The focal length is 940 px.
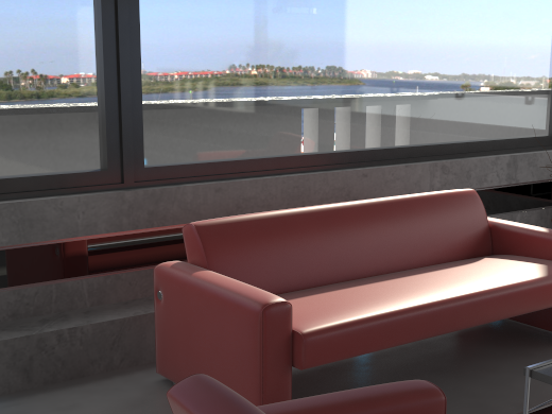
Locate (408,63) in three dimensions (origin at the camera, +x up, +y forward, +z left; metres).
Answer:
(1.06, 7.00, -0.98)

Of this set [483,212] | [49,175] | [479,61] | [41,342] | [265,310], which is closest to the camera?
[265,310]

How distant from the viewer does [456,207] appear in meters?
6.14

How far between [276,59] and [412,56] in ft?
4.07

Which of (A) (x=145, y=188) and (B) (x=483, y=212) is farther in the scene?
(B) (x=483, y=212)

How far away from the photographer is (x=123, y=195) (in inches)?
221

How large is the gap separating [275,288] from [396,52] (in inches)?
97.5

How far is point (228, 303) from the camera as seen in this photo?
4.49 metres

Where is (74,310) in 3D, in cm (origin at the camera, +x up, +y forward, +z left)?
(-60, 550, 117)

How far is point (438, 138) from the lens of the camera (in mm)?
7303

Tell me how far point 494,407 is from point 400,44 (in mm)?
3095

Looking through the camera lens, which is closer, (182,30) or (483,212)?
(182,30)

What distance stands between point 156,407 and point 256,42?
2.55 metres

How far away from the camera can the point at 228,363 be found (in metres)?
4.53

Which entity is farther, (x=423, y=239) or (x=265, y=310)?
(x=423, y=239)

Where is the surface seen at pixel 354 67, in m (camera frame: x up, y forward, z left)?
(0.98, 6.70, -0.55)

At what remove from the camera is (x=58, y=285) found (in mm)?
5436

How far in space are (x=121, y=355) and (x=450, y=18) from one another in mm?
3652

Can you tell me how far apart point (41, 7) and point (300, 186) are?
203 cm

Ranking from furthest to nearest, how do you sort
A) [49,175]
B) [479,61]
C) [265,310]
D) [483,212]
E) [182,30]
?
1. [479,61]
2. [483,212]
3. [182,30]
4. [49,175]
5. [265,310]

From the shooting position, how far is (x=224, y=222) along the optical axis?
517cm

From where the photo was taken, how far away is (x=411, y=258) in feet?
19.1

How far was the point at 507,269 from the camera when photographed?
5.60m
